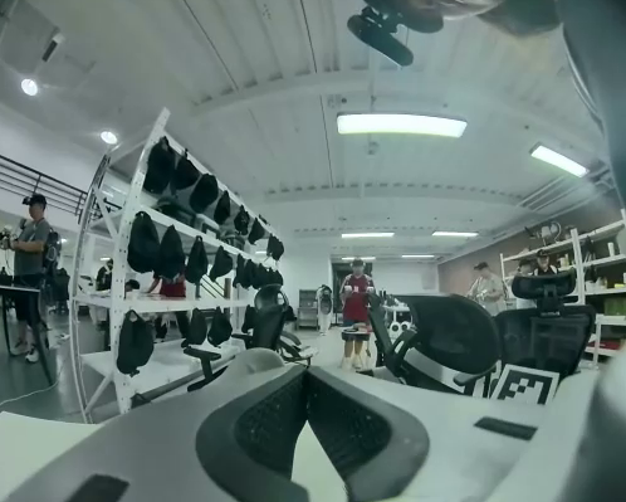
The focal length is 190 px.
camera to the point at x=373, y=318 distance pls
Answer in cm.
147.9 centimeters.
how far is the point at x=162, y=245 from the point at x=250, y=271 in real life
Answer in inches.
37.4 inches.
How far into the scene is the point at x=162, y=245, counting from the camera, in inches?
29.5 inches.
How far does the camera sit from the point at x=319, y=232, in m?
4.861 meters.
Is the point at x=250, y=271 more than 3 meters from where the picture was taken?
No.
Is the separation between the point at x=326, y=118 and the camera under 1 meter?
No.
